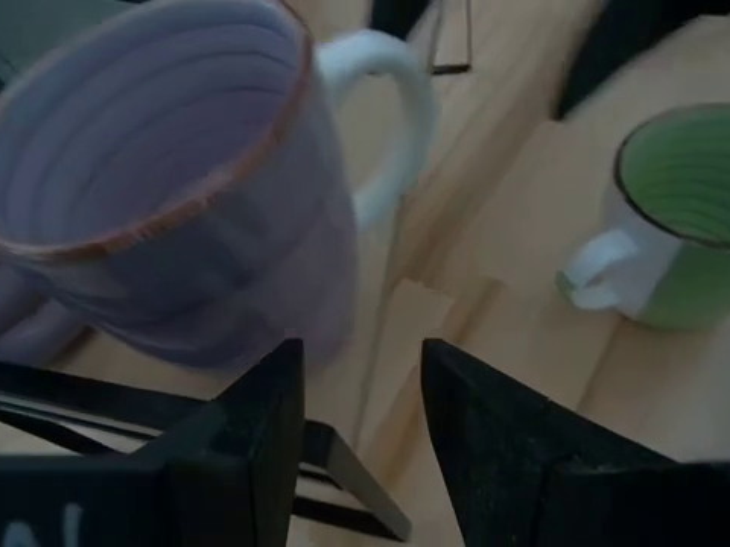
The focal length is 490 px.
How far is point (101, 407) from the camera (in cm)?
15.2
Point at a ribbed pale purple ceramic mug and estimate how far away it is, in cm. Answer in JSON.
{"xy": [154, 190], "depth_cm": 16.1}
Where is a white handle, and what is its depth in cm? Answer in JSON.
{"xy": [613, 248], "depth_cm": 23.1}
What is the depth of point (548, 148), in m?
0.38
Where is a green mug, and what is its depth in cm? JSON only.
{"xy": [701, 242], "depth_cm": 20.3}
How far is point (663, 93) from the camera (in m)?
0.38
